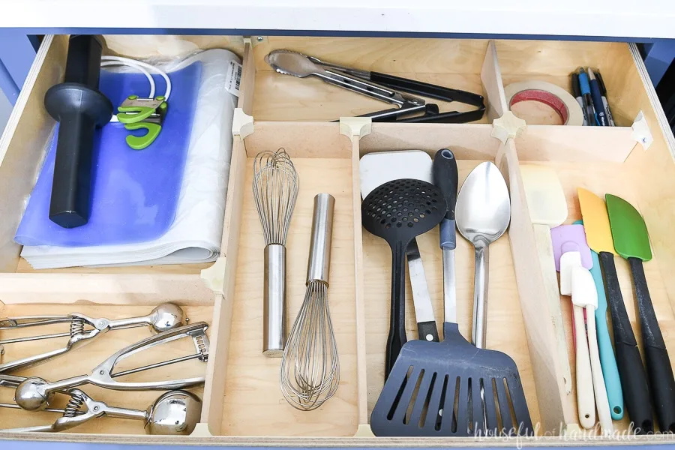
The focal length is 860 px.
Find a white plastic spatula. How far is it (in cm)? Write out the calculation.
Location: (543, 223)
Endpoints: (538, 167), (568, 392)
Size in pixels = √((568 - 538)² + (392 - 167)²) = 227 px
Actual size ≈ 27.5 cm
Distance from the camera = focal length × actual size / size in pixels = 860 × 27.5 / 227 = 104.2 cm
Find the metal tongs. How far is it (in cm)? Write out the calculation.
Location: (382, 89)
Endpoints: (265, 58), (481, 116)
Size in pixels = √((481 - 265)² + (116 - 58)²) = 224 px
Actual size ≈ 30.5 cm
Distance from the camera = focal length × actual size / size in pixels = 860 × 30.5 / 224 = 117.1 cm
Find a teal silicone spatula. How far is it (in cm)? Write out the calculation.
Location: (606, 343)
Endpoints: (580, 220), (618, 418)
Size in pixels = √((618 - 580)² + (418 - 220)²) = 202 px
Actual size ≈ 22.2 cm
Distance from the camera = focal length × actual size / size in pixels = 860 × 22.2 / 202 = 94.5 cm
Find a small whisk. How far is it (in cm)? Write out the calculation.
Location: (313, 324)
Endpoints: (306, 409), (325, 193)
Size in pixels = √((325 - 306)² + (409 - 193)²) = 217 px
Actual size ≈ 24.4 cm
Distance from the camera = focal length × actual size / size in pixels = 860 × 24.4 / 217 = 96.7 cm
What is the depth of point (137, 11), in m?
0.976
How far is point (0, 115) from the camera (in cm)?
128.5
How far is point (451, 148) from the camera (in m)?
1.099
